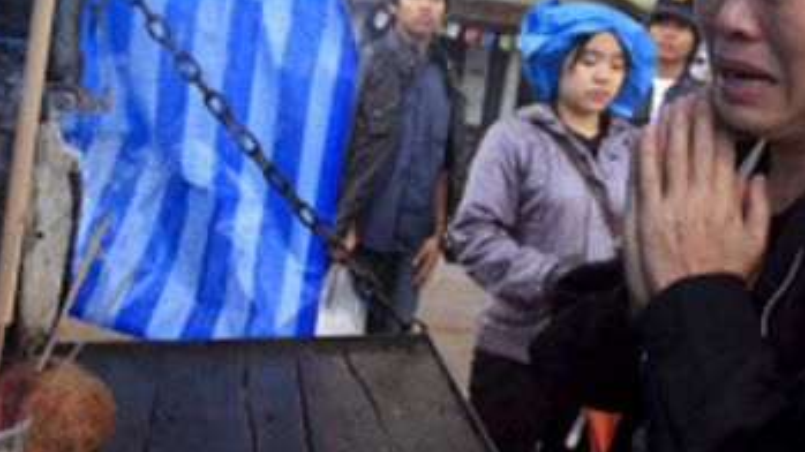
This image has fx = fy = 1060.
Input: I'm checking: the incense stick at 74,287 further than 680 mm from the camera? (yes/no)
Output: yes
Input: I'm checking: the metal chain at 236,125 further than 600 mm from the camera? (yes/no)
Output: yes
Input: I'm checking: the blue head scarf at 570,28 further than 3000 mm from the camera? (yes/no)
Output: no
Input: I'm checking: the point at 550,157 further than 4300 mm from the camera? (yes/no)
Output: no
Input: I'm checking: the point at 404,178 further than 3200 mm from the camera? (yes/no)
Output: no
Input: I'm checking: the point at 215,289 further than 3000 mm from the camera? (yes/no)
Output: no
